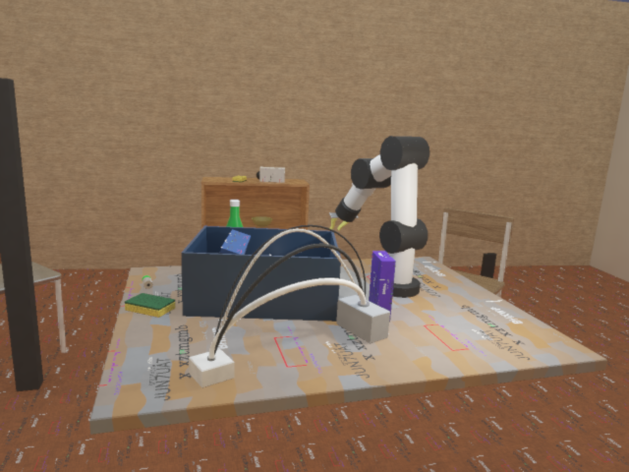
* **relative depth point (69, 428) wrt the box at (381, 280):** 0.86 meters.
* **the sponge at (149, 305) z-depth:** 1.23 meters.
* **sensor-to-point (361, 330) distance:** 1.16 meters.
